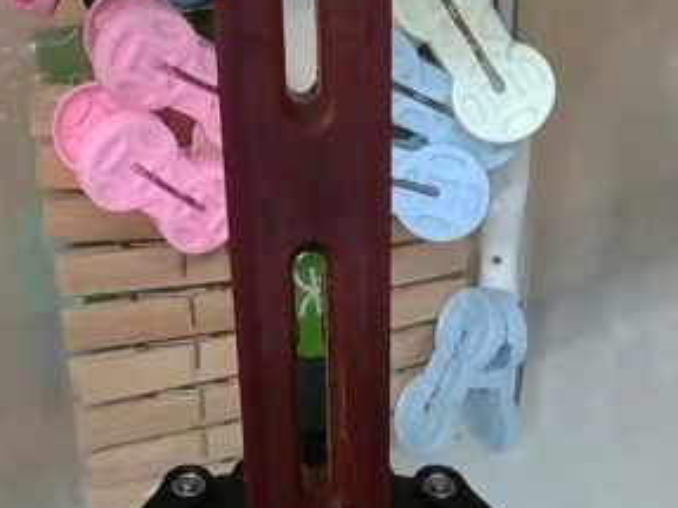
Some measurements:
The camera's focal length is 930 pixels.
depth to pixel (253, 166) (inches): 4.2
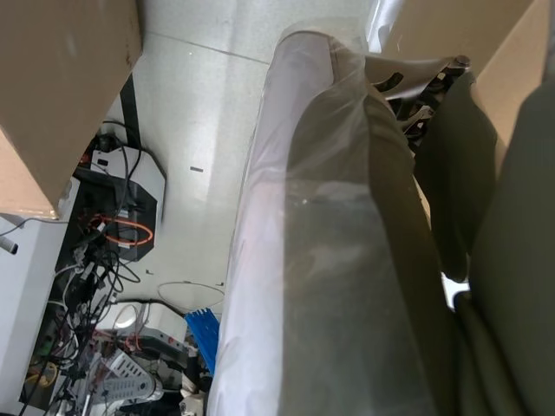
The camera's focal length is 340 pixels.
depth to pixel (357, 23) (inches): 26.3
